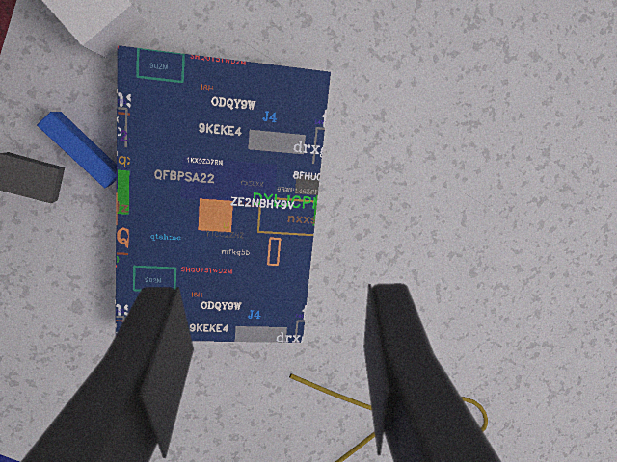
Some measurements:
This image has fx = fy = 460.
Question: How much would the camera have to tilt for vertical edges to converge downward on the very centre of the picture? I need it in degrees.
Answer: 17

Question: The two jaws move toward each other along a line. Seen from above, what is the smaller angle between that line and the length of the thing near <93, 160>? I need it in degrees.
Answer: 49

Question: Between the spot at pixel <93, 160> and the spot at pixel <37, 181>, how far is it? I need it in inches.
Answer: 1.9

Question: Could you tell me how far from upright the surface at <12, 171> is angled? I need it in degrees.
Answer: 90

